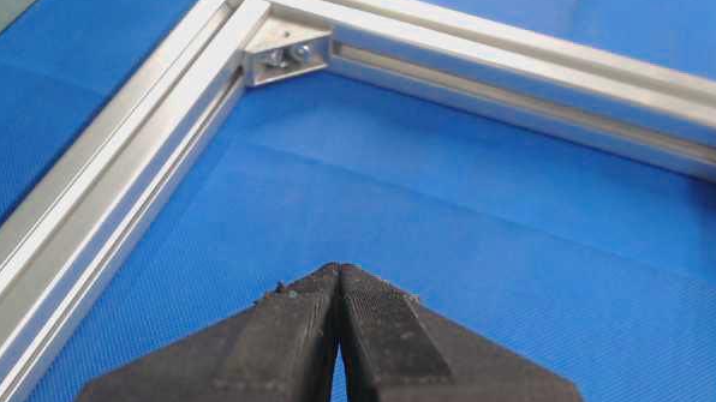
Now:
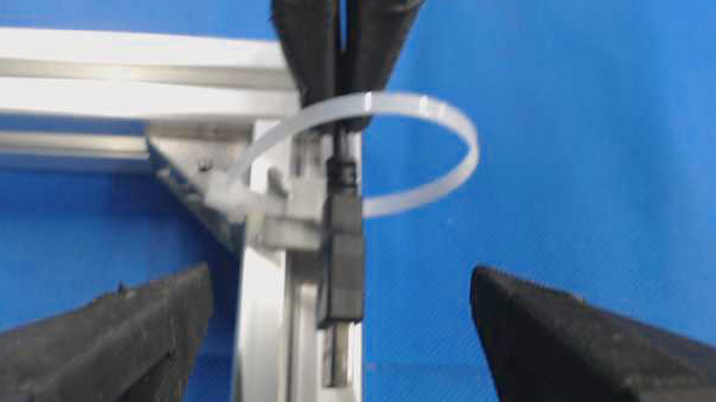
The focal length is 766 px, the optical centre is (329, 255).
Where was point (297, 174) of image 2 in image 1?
out of view
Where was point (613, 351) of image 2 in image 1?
on the gripper
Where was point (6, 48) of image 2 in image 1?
[661, 77]
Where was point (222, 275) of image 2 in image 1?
out of view
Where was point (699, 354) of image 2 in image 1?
on the gripper
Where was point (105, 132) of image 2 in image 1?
out of view
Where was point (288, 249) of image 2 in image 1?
out of view
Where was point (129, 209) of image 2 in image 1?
[704, 201]
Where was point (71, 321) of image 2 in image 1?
on the gripper
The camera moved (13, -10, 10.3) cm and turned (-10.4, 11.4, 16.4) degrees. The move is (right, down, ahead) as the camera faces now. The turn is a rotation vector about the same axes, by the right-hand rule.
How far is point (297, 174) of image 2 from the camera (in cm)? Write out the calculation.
In image 1: out of view, so can't triangulate
Estimated depth ≈ 20.0 cm
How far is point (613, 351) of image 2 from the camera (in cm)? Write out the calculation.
In image 1: it moves with the camera, so can't triangulate
Estimated depth ≈ 9.5 cm
